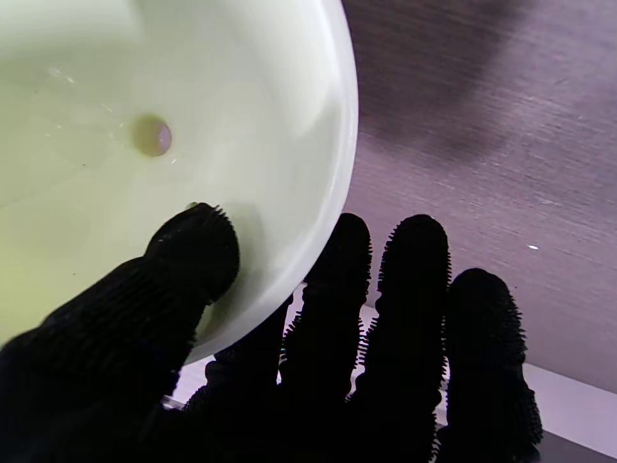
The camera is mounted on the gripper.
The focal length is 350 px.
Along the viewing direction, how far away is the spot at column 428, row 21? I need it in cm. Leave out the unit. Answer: 8.6
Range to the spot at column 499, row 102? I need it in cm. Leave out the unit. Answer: 10.1
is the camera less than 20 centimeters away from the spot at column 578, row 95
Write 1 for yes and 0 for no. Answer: 1
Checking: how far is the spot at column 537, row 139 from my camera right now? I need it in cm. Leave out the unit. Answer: 10.9
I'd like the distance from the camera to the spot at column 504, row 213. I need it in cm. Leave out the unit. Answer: 15.3
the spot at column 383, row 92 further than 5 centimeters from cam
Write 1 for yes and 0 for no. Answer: 1
